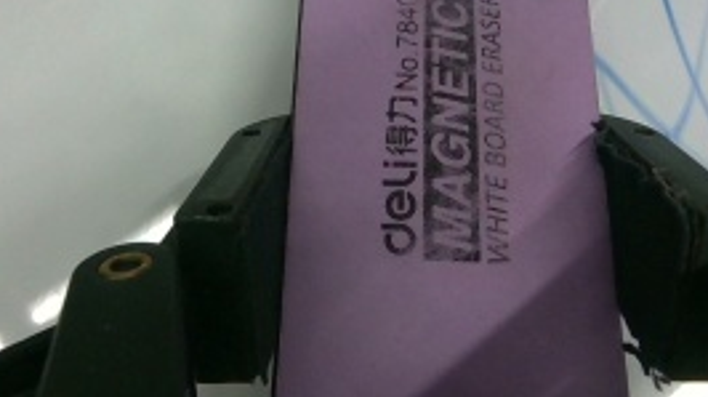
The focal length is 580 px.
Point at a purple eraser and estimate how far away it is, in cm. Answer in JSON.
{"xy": [451, 331], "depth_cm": 7.7}
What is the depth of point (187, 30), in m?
0.133
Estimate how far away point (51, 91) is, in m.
0.128
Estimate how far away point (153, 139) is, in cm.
12.4
